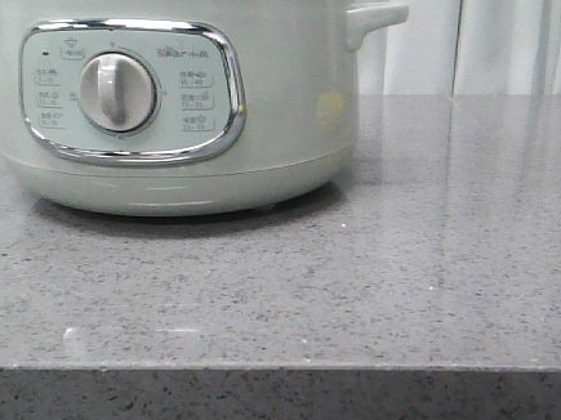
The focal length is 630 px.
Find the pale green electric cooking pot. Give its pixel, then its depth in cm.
(141, 93), 32.4 cm
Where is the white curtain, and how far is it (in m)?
(467, 28), 0.801 m
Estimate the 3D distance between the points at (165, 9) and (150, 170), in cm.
8.3
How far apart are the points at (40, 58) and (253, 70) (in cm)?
11.1
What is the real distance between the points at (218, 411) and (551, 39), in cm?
76.7
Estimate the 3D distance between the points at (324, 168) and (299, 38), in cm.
8.0
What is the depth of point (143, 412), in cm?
25.9
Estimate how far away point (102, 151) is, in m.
0.337
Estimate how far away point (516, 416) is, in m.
0.258
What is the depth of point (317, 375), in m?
0.252
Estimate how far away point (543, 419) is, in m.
0.259
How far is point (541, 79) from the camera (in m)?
0.849
